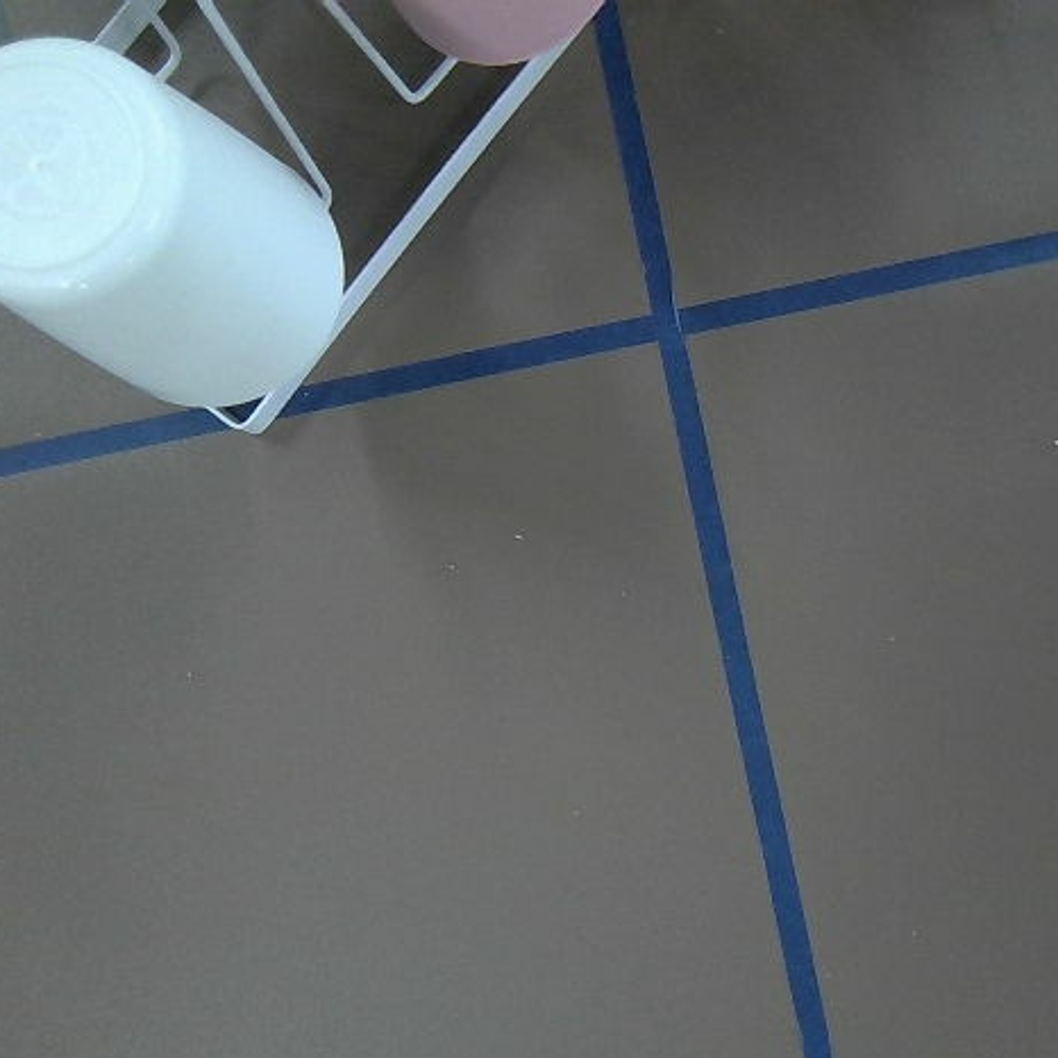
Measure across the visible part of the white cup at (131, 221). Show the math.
True size ≈ 6.1 cm
Endpoints: (57, 337), (204, 110)
Size in the image = √((204 − 57)² + (337 − 110)²) = 270 px
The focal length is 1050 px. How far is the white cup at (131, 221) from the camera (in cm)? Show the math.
Depth = focal length × true size / size in the image = 1050 × 6.1 / 270 = 23.7 cm
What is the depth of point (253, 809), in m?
0.377
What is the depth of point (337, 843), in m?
0.376
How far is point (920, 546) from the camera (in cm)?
37.4
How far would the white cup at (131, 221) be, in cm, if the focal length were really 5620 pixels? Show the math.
Depth = focal length × true size / size in the image = 5620 × 6.1 / 270 = 127.0 cm
